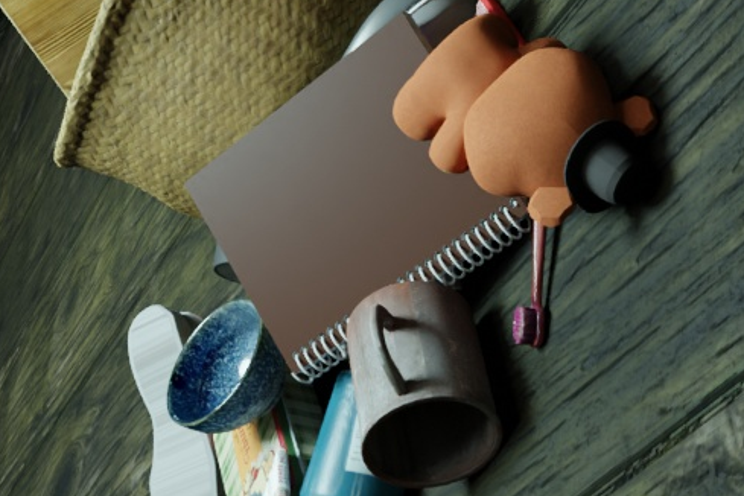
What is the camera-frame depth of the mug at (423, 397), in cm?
89.6
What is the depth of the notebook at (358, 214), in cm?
96.2
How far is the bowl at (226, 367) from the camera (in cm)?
112.4
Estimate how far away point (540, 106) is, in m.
0.797
